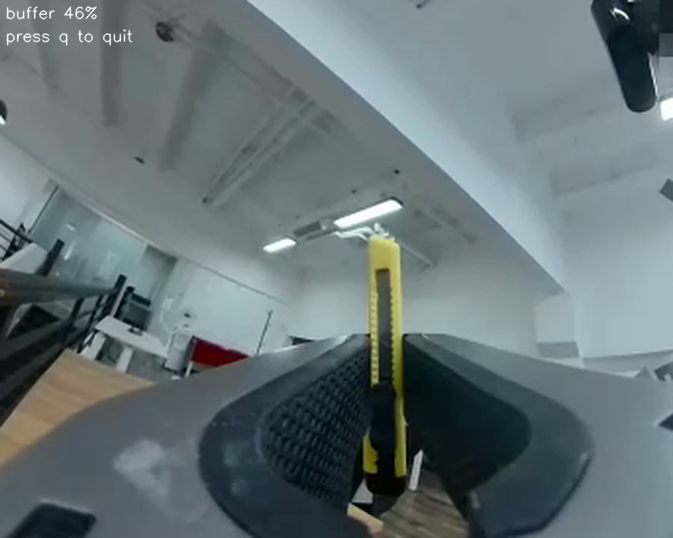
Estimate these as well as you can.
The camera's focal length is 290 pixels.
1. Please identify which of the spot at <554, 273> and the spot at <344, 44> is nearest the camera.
The spot at <344, 44>, by the look of it.
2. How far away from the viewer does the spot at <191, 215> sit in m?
5.33 m, roughly.
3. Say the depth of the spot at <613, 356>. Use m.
It's about 1.95 m away.
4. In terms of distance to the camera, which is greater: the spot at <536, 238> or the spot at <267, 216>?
My answer is the spot at <267, 216>.
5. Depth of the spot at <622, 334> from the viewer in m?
Around 1.91 m.
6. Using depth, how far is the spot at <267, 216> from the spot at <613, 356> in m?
5.41 m or so.
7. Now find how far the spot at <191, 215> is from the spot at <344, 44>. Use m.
roughly 5.17 m
